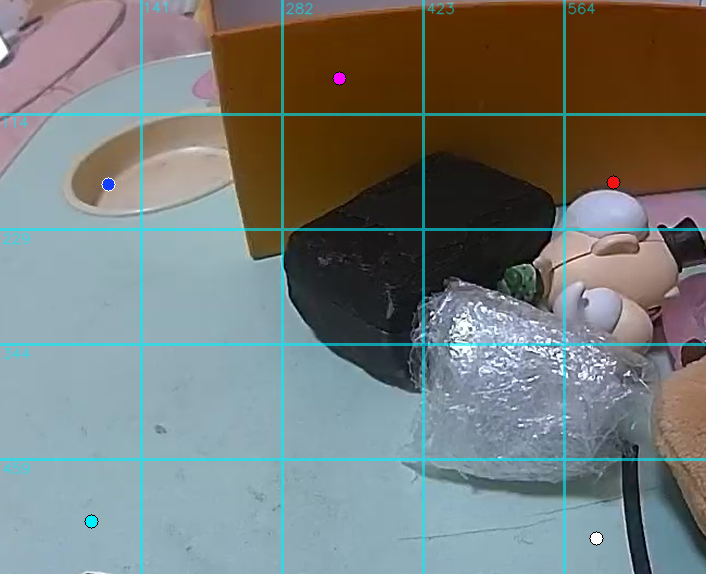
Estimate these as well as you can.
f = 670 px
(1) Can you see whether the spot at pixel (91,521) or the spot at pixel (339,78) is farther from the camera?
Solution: the spot at pixel (339,78)
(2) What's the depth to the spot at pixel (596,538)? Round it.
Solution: 11 cm
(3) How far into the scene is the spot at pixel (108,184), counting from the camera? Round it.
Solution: 25 cm
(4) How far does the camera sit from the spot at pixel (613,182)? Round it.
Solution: 19 cm
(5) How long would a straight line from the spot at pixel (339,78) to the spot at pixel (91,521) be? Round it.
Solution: 11 cm
